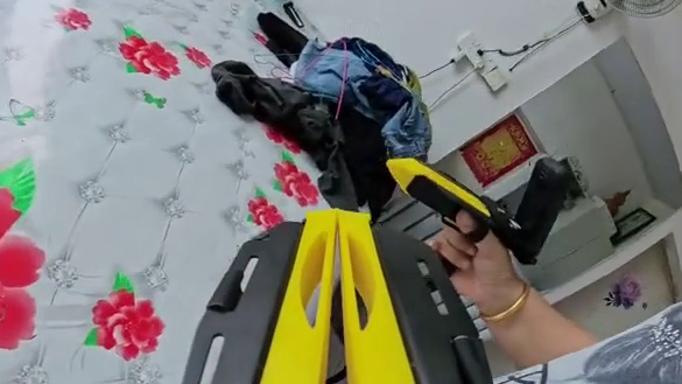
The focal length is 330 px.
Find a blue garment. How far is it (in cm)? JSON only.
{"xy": [368, 76], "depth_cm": 105.4}
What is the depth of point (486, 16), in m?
1.390
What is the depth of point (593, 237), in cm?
365.3
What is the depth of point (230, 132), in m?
0.630
